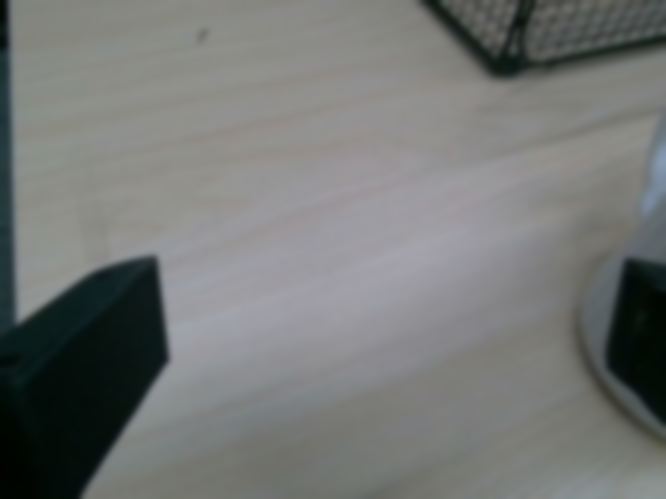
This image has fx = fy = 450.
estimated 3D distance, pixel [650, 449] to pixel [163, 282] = 188 millimetres
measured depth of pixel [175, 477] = 143 millimetres
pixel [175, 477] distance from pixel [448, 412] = 92 millimetres
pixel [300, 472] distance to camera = 144 millimetres
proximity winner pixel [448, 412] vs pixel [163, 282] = pixel [448, 412]
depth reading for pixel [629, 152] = 235 millimetres
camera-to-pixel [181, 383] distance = 160 millimetres
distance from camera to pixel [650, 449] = 149 millimetres
